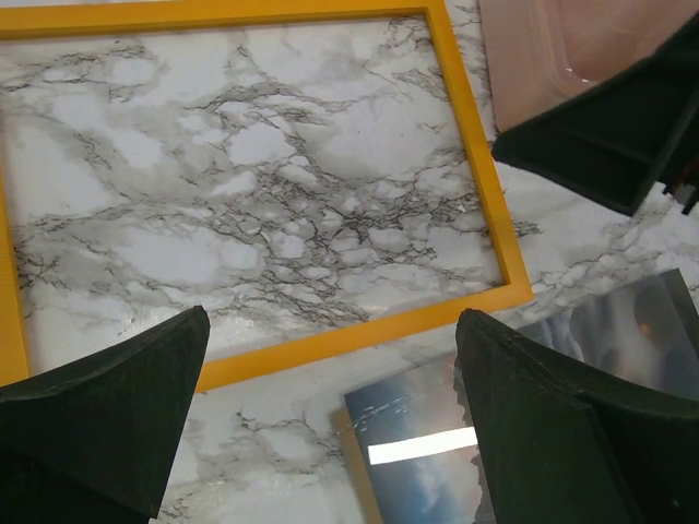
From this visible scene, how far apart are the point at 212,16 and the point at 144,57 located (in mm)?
72

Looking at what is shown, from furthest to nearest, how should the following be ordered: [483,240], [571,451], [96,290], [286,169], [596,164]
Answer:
[483,240]
[286,169]
[96,290]
[596,164]
[571,451]

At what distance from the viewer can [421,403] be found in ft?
1.243

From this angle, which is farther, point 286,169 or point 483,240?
point 483,240

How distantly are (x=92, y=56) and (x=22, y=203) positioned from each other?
0.465 feet

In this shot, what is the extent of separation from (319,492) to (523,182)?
0.355 meters

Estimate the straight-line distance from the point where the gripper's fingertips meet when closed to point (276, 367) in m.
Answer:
0.221

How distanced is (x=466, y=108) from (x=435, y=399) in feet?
0.934

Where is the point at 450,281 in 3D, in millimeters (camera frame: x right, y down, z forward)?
(93, 13, 406)

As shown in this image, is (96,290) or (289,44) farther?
(289,44)

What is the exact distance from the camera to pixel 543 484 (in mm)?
85

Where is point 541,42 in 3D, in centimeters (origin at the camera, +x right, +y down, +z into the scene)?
(15.6, -18.6, 35.0)

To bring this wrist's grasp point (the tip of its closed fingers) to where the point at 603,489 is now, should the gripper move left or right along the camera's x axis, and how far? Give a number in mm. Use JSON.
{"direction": "right", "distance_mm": 45}

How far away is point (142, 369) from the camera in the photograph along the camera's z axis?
0.101m

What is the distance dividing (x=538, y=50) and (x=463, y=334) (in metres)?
0.318

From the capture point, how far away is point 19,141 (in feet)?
1.124

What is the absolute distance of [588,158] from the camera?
20.0cm

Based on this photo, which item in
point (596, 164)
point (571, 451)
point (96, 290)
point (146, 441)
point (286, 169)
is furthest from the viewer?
point (286, 169)

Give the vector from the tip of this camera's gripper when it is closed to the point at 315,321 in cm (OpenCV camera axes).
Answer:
(-2.6, 2.8, 22.2)

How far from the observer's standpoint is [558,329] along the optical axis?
42.0 centimetres

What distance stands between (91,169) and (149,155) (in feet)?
0.153

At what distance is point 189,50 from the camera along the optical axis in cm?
38.8

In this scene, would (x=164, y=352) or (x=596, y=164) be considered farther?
(x=596, y=164)

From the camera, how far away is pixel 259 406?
348 millimetres

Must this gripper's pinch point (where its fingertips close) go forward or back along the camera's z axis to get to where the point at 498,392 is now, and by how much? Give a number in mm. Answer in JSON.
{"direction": "back", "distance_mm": 40}

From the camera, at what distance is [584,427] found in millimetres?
69

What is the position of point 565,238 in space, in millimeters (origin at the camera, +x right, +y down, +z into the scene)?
(222, -30, 444)
